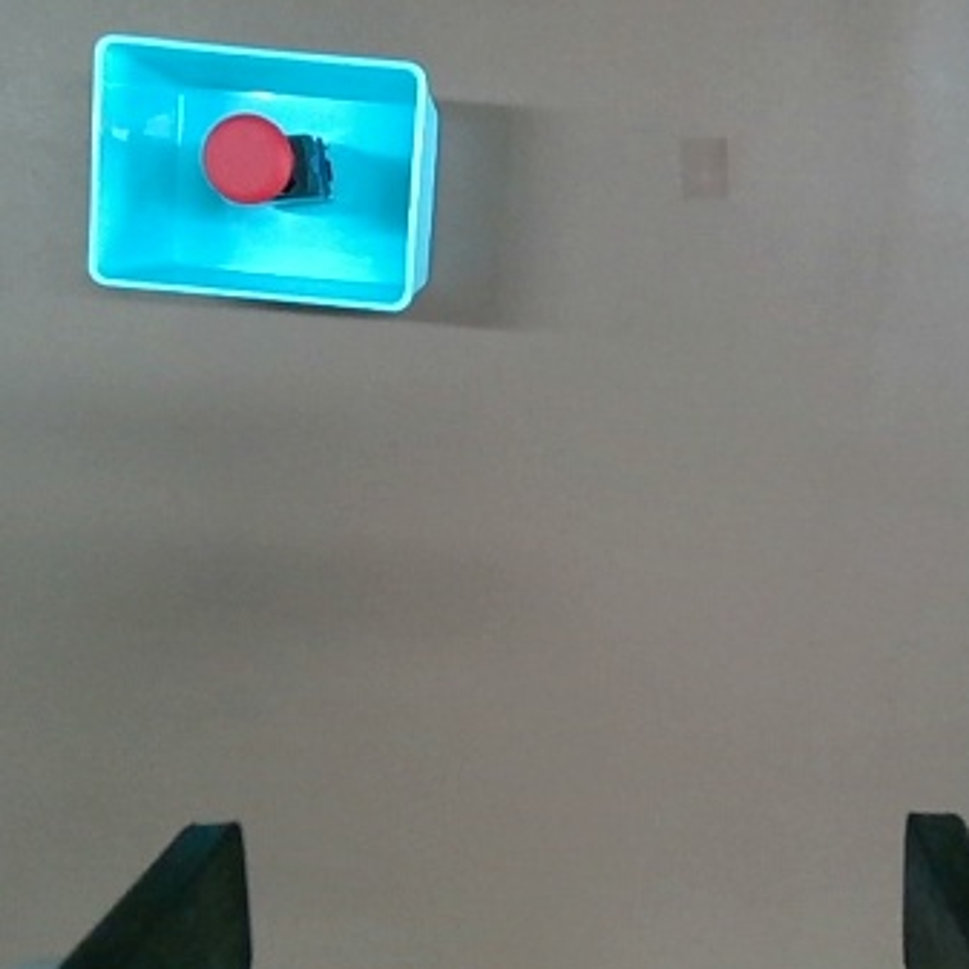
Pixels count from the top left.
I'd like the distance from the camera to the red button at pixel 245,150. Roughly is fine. 47 cm
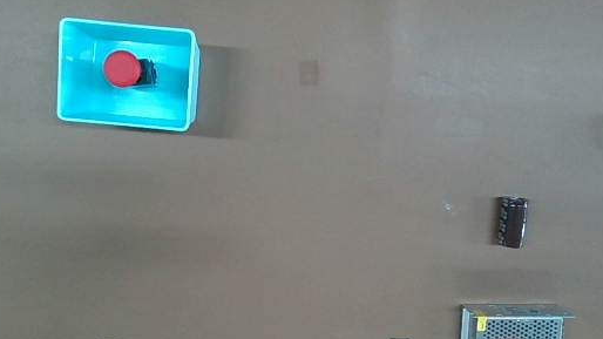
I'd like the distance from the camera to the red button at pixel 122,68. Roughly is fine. 47 cm
